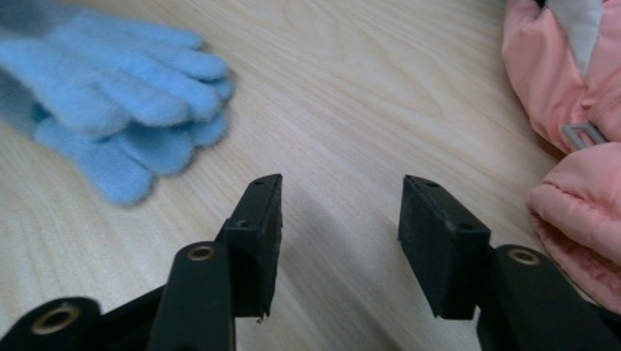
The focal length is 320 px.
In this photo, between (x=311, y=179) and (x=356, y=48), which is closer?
(x=311, y=179)

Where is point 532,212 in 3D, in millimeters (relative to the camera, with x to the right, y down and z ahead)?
(73, 12, 104)

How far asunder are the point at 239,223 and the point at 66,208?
102 mm

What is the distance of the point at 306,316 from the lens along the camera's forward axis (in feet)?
0.336

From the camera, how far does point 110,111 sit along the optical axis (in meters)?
0.114

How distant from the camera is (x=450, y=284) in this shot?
0.069 m

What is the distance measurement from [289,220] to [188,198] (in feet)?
0.138

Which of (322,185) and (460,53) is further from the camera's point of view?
(460,53)

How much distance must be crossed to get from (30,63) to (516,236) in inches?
7.20

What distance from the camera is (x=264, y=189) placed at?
0.276 ft

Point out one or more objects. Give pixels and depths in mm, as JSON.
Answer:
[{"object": "blue glove", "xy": [117, 95], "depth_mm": 118}]

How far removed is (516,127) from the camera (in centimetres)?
13.4

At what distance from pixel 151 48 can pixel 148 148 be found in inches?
1.97

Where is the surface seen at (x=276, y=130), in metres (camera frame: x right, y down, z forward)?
(-0.015, -0.020, 0.141)

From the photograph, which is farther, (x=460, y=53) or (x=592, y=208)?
(x=460, y=53)

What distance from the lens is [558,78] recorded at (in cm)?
10.9

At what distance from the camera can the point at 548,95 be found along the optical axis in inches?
4.45

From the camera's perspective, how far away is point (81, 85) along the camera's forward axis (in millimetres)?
116
